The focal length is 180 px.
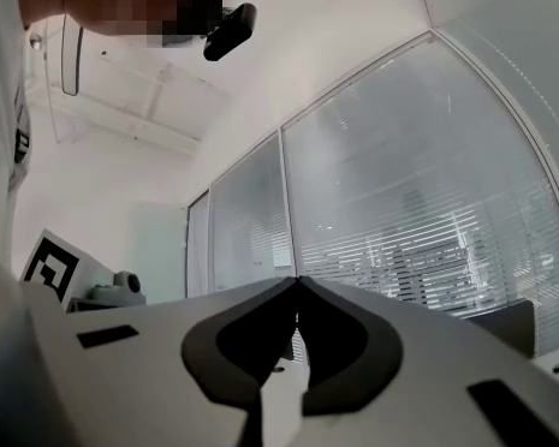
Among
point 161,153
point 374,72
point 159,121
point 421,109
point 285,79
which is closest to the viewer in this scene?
point 421,109

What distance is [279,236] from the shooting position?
47.17 inches

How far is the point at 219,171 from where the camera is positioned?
79.15 inches

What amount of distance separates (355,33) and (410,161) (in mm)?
1017

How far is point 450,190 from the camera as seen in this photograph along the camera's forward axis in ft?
1.73

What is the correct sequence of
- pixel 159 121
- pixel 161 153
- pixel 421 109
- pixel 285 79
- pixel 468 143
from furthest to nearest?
pixel 161 153
pixel 159 121
pixel 285 79
pixel 421 109
pixel 468 143

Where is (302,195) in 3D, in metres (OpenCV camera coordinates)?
(0.139, -0.172, 1.097)

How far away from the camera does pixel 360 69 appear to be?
814 millimetres

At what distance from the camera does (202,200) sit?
7.917ft

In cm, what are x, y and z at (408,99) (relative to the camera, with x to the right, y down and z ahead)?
(63.8, -60.5, 63.5)

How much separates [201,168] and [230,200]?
1166 mm

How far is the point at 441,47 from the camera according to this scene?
45.0cm

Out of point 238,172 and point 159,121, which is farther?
point 159,121

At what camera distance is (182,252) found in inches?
104.54

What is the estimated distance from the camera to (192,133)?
273.6 cm

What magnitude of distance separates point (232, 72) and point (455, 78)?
94.57 inches

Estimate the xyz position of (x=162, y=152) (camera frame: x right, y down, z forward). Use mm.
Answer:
(-2053, -1152, 2753)

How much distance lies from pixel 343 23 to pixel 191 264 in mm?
3148

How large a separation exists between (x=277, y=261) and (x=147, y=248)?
2.18 metres

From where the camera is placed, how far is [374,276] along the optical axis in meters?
0.75

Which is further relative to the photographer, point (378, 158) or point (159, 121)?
point (159, 121)

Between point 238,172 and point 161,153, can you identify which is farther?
point 161,153

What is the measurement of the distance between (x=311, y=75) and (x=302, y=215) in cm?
110.4
